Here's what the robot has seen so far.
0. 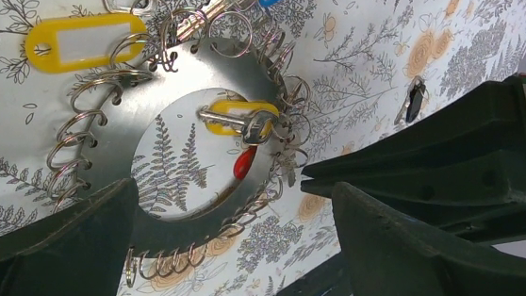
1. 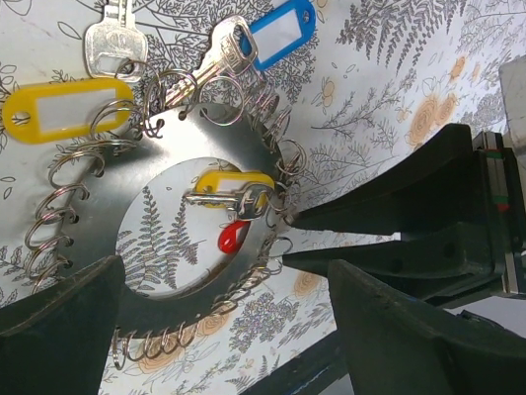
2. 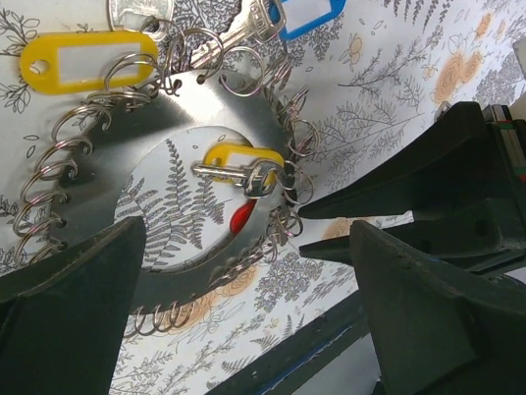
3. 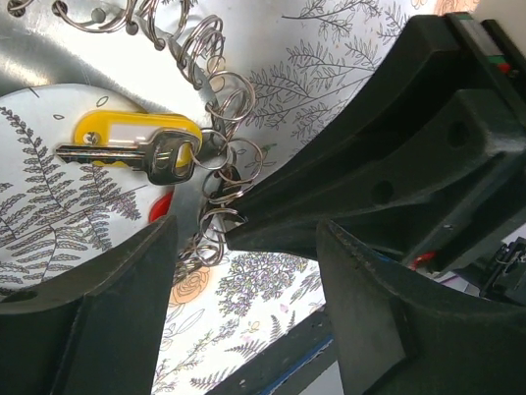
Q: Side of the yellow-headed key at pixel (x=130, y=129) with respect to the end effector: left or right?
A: Left.
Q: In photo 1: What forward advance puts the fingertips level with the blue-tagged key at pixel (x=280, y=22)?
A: 4.5 inches.
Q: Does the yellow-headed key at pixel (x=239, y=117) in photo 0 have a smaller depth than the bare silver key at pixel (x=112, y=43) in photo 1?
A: No.
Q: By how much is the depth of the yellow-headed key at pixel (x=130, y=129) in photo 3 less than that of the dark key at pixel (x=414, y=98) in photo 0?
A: 8.9 inches.
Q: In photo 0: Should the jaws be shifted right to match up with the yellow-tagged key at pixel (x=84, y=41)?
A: No.
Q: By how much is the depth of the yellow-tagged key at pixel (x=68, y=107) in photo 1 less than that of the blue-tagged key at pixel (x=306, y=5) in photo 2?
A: 1.8 inches.
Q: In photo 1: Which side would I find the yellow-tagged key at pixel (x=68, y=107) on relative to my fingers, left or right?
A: Left.
